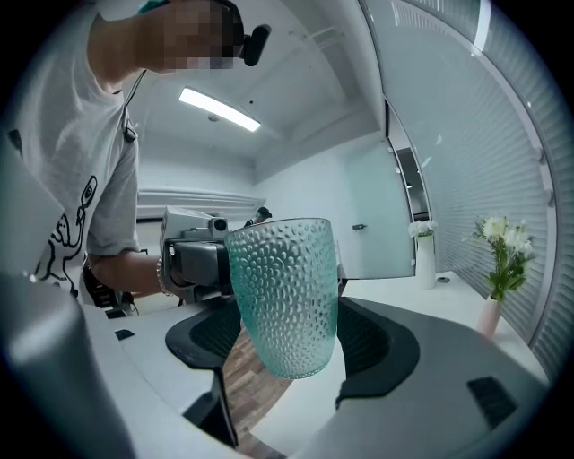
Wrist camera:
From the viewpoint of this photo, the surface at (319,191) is 2.48 m away.
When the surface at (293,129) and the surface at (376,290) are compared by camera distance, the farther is the surface at (293,129).
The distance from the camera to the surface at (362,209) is 2.07 m.
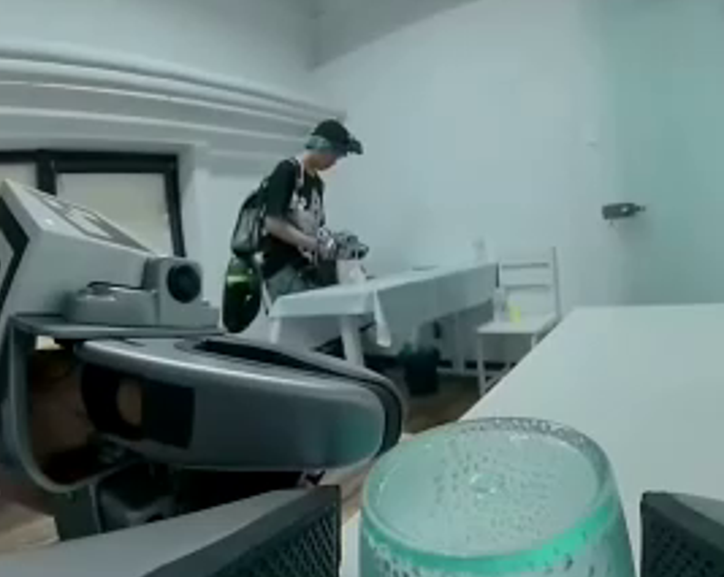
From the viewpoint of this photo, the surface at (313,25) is 3.34 m away.
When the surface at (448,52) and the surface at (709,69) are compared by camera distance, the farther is the surface at (448,52).
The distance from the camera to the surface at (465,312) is 2.32 m.
